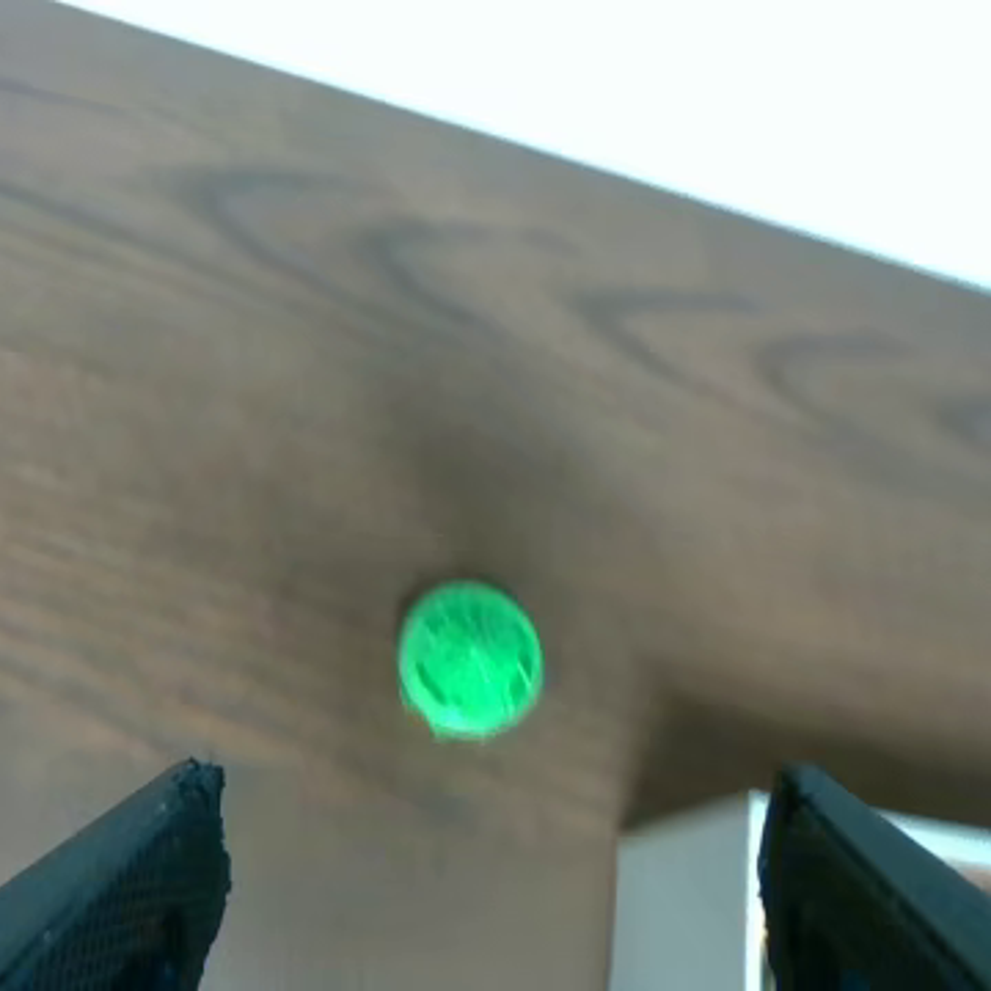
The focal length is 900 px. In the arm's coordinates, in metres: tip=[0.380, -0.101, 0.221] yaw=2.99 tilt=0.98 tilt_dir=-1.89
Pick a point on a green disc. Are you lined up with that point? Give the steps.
Green disc: at (469, 645)
Going straight down, the gripper lands at: (296, 928)
Gap right in the picture ≈ 0.049 m
Gap up in the picture ≈ 0.091 m
Picture right, in the arm's axes = (cos(yaw), sin(yaw)) = (cos(2.99), sin(2.99)) = (-0.989, 0.151)
Picture up, in the arm's axes = (-sin(yaw), cos(yaw)) = (-0.151, -0.989)
Move = gap right * picture right + gap up * picture up = 0.049 * (-0.989, 0.151) + 0.091 * (-0.151, -0.989) = (-0.062, -0.083) m
Target = tip + move = (0.380, -0.101) + (-0.062, -0.083) = (0.318, -0.184) m
Distance to move = sqrt((-0.062)^2 + (-0.083)^2) = 0.104 m
Lined up (within 0.02 m)? 0.104 >= 0.02, so no
